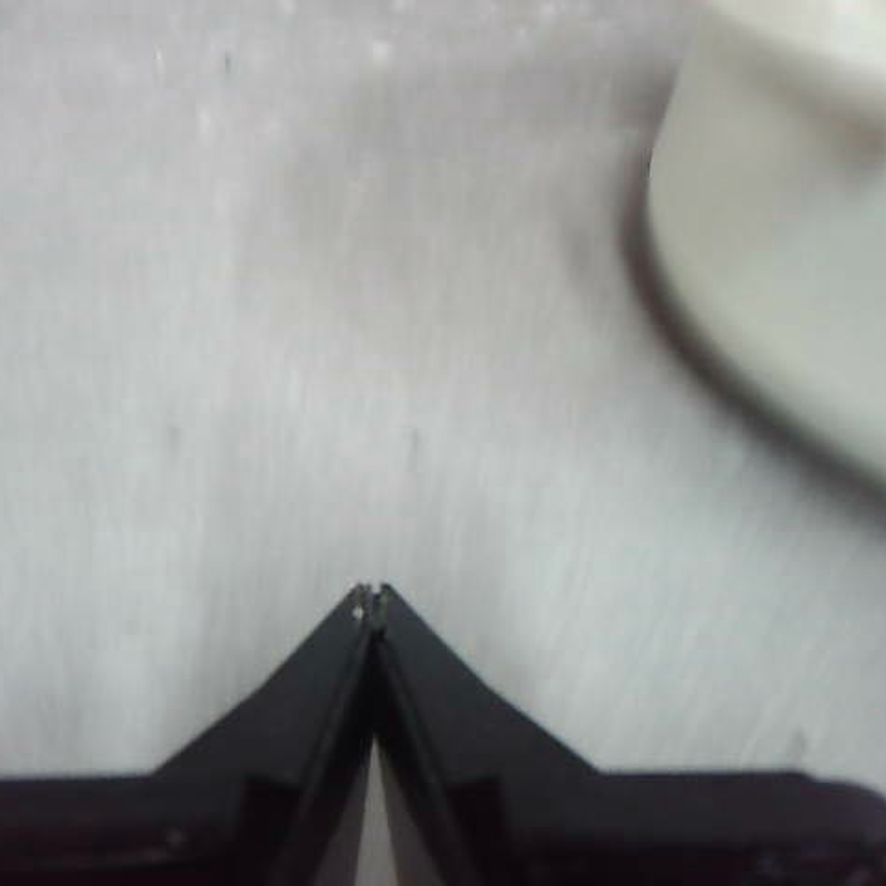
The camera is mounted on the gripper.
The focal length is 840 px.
I want to know the distance between the gripper fingertips and the pot at (802, 242).
(a) 0.088m
(b) 0.149m
Answer: b
